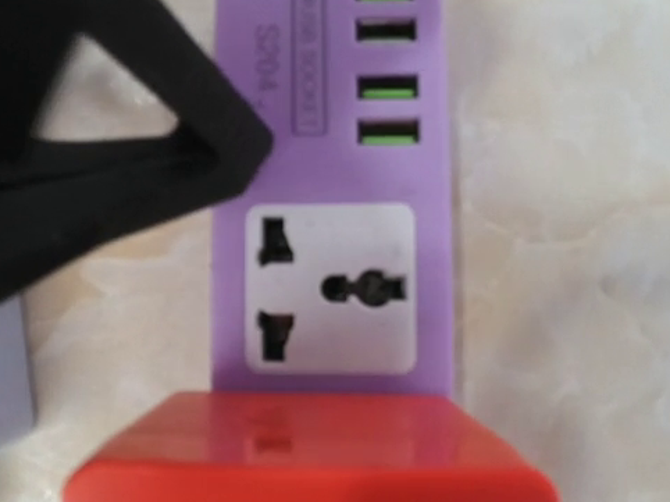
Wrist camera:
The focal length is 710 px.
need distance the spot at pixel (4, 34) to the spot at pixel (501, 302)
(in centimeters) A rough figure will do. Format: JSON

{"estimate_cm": 15}

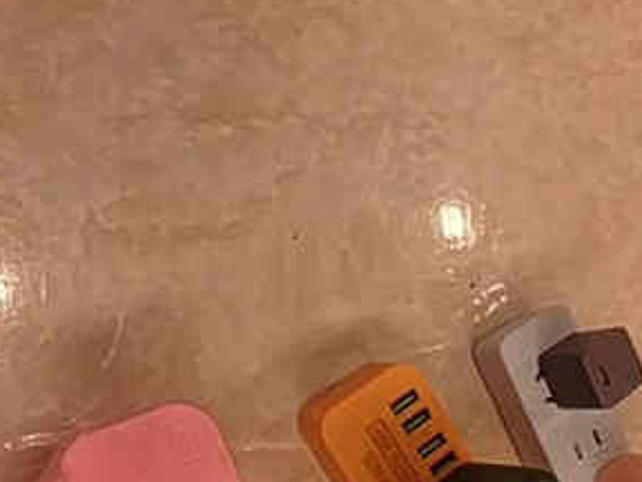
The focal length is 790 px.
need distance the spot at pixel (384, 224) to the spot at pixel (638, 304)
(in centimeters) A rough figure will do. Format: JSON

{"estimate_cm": 15}

